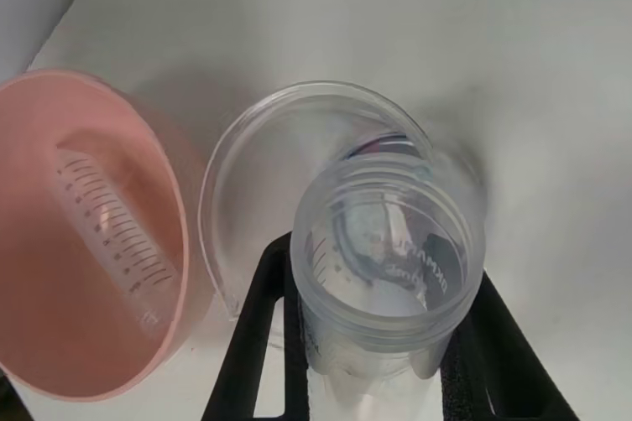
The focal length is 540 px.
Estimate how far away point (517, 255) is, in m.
0.243
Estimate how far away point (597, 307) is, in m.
0.233
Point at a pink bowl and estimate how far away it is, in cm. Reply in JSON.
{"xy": [40, 324], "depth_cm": 28.9}
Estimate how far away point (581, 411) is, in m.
0.242
